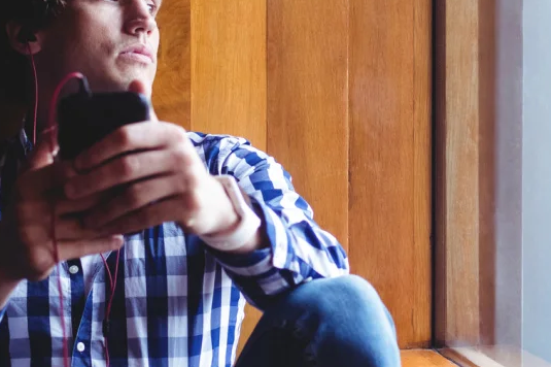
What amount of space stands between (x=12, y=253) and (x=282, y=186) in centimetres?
41

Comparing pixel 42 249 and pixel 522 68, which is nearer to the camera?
pixel 42 249

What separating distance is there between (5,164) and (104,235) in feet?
1.39

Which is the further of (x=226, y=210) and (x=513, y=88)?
(x=513, y=88)

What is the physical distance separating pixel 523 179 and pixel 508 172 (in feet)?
0.15

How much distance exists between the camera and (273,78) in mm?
1616

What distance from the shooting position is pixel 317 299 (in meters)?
0.97

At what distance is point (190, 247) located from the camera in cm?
125

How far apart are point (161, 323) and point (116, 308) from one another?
0.20ft

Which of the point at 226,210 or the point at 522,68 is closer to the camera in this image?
the point at 226,210

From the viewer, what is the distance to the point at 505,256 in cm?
163

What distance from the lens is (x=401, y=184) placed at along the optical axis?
5.57ft

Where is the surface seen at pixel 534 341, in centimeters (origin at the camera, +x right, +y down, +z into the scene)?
(42, 26, 156)

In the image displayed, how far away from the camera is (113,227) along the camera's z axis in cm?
97

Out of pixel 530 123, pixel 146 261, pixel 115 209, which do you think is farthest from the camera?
pixel 530 123

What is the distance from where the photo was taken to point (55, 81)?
1376 millimetres

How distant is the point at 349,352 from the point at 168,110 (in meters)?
0.69

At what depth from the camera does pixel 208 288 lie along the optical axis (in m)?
1.25

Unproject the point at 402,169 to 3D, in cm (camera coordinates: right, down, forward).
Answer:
(22, -2, 170)

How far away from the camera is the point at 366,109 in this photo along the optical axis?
167 cm

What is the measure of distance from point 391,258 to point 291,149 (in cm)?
27

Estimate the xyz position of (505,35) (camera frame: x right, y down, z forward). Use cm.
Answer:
(39, -25, 164)

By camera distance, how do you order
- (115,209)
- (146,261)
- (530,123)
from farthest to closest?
(530,123) > (146,261) > (115,209)
